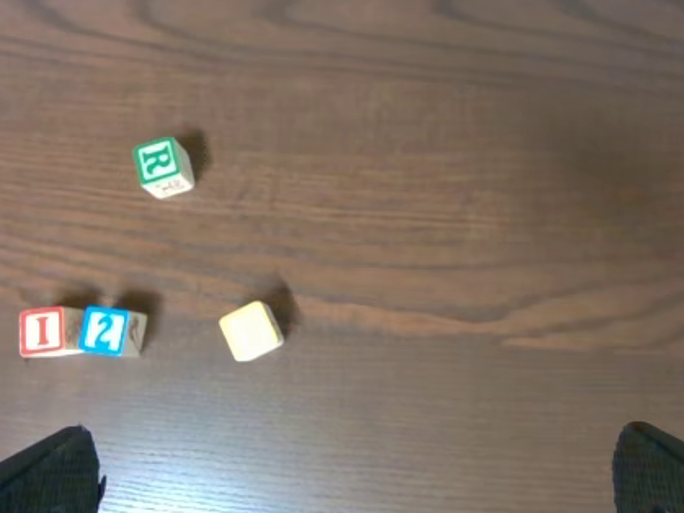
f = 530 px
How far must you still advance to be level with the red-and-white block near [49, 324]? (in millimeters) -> 230
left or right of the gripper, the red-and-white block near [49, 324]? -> left
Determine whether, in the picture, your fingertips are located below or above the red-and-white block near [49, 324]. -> below
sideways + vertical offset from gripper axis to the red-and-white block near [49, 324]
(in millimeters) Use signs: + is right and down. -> (-199, 105)
